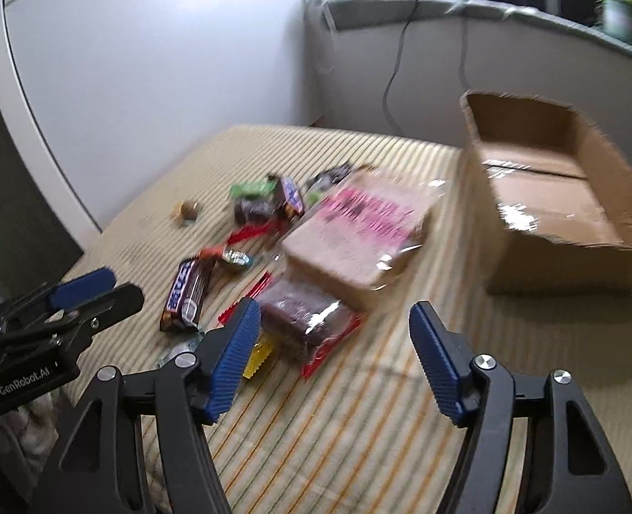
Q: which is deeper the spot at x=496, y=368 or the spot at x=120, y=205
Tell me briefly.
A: The spot at x=120, y=205 lies farther out.
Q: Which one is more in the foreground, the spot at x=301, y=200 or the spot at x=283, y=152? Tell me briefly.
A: The spot at x=301, y=200 sits closer.
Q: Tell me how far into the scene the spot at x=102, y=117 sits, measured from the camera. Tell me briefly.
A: Looks like 28.5 centimetres.
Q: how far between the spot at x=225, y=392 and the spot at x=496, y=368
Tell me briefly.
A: Around 8.0 centimetres, point to point.
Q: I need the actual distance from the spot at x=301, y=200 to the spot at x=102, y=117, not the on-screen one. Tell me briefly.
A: Around 32.4 centimetres, point to point.
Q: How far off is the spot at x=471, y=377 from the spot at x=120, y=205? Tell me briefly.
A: roughly 47.0 centimetres
